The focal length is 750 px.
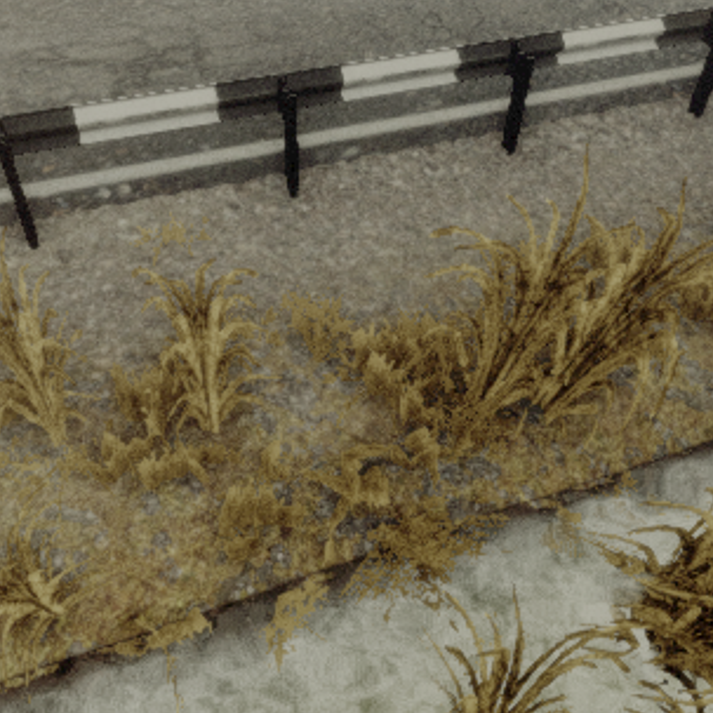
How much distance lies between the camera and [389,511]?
4.27 metres

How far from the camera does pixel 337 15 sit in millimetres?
7910

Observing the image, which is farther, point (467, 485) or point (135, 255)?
point (135, 255)

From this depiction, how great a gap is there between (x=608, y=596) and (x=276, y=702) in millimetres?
1878

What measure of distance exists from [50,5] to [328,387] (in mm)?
5981

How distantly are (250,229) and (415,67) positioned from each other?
1858 millimetres

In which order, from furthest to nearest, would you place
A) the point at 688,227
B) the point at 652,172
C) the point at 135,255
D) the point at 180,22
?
the point at 180,22
the point at 652,172
the point at 688,227
the point at 135,255

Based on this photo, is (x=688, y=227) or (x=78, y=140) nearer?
(x=78, y=140)

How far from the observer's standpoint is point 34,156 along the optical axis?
6030 mm

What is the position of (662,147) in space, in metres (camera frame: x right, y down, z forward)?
(2.74, -1.90, 6.76)

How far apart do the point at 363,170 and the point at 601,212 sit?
6.45ft

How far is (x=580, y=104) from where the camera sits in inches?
277

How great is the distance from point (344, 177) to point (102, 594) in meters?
3.79

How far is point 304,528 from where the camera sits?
4153 mm

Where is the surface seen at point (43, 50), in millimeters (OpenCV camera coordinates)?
(-3097, -3034, 7157)

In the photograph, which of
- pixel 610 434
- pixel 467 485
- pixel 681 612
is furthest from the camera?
pixel 610 434

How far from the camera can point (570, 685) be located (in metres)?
4.32

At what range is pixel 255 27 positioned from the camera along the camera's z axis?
25.1 ft

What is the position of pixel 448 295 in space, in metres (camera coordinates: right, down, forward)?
(0.64, -0.45, 5.32)

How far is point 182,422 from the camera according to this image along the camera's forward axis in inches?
160

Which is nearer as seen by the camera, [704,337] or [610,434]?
[610,434]

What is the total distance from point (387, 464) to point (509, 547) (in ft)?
2.74

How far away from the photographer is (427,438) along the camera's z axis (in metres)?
4.26
